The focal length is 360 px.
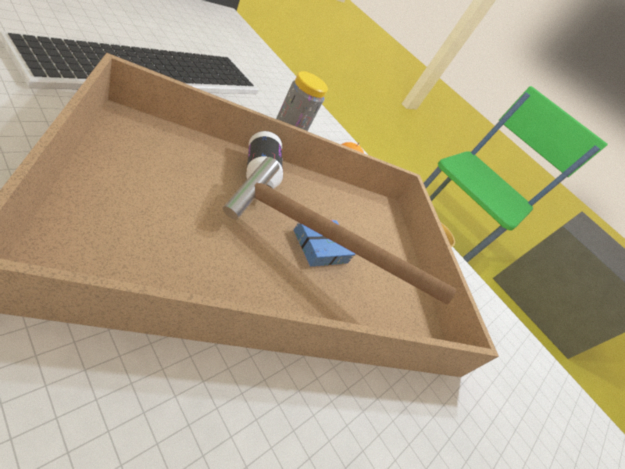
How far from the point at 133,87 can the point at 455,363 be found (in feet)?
2.101

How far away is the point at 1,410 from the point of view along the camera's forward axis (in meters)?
0.294

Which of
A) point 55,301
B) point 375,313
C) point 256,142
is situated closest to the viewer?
point 55,301

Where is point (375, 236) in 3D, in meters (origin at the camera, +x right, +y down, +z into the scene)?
(0.118, 0.004, 0.679)

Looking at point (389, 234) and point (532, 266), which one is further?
point (532, 266)

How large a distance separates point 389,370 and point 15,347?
0.417m

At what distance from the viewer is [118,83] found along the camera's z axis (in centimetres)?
57.4

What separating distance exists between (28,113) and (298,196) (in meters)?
0.410

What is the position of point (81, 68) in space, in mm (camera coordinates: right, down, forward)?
(-376, -270, 592)

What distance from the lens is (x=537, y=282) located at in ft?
6.341

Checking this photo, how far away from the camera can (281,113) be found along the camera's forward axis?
0.674m

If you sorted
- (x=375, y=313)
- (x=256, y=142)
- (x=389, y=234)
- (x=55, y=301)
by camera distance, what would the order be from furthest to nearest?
(x=389, y=234)
(x=256, y=142)
(x=375, y=313)
(x=55, y=301)

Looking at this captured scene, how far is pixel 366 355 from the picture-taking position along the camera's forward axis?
1.522 ft

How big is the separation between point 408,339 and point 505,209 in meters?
1.409

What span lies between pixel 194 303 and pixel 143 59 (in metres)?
0.566

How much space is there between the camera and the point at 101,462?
11.86 inches

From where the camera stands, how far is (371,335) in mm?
425

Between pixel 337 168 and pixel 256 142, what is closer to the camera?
pixel 256 142

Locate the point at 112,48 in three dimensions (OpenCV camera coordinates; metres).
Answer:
(-0.369, -0.345, 0.673)

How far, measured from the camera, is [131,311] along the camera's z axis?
1.150ft

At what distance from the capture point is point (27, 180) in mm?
364

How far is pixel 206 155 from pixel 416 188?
1.376 ft
